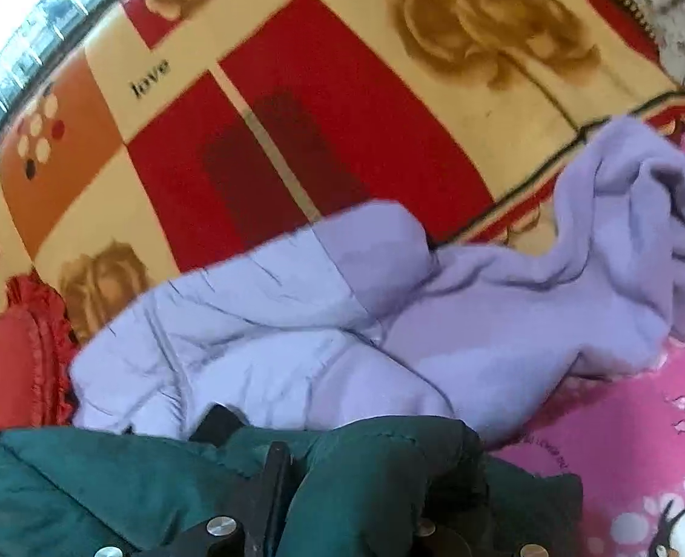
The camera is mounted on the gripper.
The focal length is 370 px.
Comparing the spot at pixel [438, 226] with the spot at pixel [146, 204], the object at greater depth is the spot at pixel [146, 204].
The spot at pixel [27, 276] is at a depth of 44.0 cm.
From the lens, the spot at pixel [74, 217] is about 38.9 cm away.
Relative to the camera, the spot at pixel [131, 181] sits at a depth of 36.3 cm.
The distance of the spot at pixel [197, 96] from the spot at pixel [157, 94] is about 5.6 cm.
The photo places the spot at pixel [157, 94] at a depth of 34.6 cm.
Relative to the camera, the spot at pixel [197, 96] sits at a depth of 33.8 cm.
